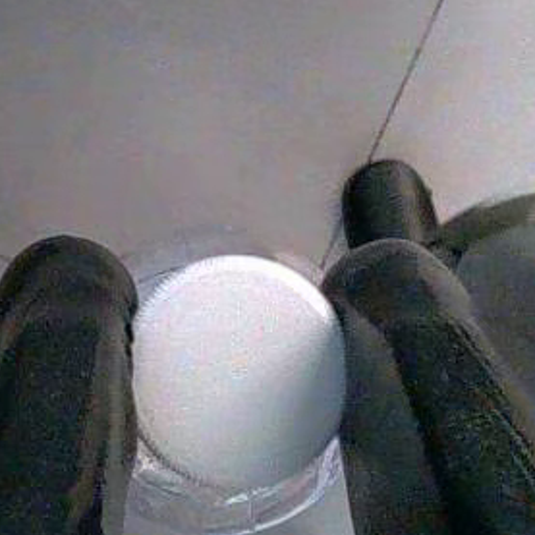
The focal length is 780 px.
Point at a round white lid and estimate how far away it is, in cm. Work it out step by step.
Location: (232, 373)
Endpoints: (239, 255), (239, 487)
Size in pixels = 487 - 255 = 232 px
Actual size ≈ 2.7 cm
Distance from the camera = focal length · actual size / size in pixels = 780 · 2.7 / 232 = 9.1 cm
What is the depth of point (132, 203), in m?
0.63
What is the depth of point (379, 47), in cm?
57.8
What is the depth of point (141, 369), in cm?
9.2
